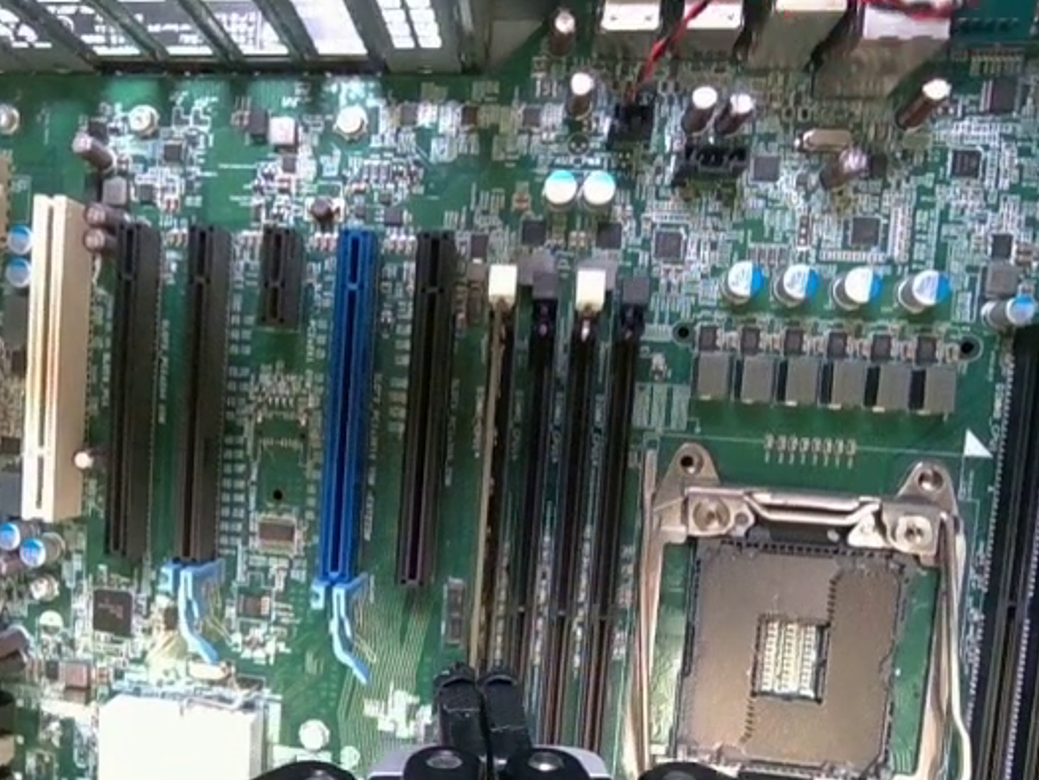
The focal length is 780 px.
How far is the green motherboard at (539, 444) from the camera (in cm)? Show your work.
Physical size ~ 23.6 cm
Endpoints: (87, 441), (1000, 448)
Size in the image = sqrt((1000 - 87)**2 + (448 - 441)**2) = 913 px
Depth = focal length * physical size / size in the image = 780 * 23.6 / 913 = 20.2 cm
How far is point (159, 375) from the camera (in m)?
0.215
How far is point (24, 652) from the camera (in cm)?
22.7
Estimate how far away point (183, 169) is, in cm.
21.2
